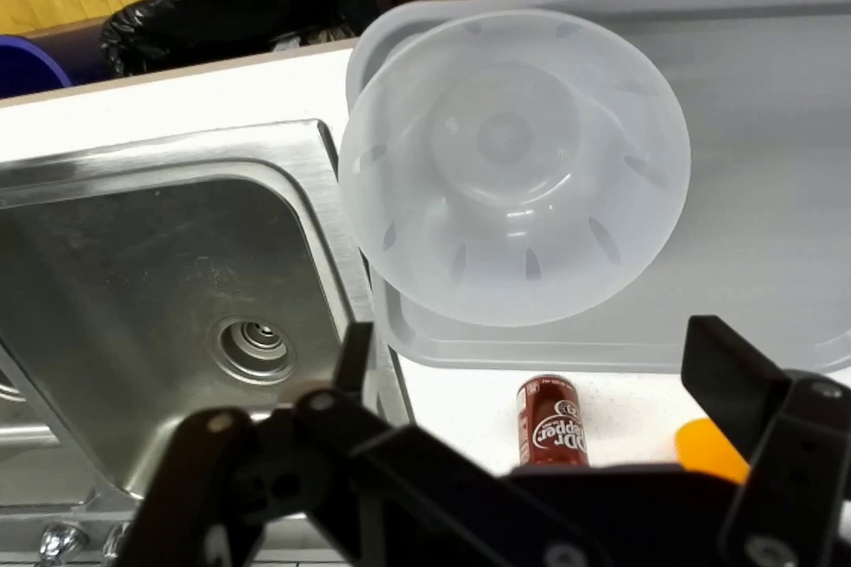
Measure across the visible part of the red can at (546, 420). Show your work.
Physical size ~ 5.2 cm
Edge pixels: (519, 422), (580, 419)
Apparent size = sqrt((580 - 519)**2 + (422 - 419)**2) = 61 px
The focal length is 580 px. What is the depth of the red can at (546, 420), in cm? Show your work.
Distance from the camera = focal length * physical size / apparent size = 580 * 5.2 / 61 = 49.4 cm
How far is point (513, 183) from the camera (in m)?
0.427
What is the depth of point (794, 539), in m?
0.070
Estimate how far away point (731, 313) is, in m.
0.475
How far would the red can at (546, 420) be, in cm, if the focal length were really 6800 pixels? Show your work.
Distance from the camera = focal length * physical size / apparent size = 6800 * 5.2 / 61 = 579.7 cm
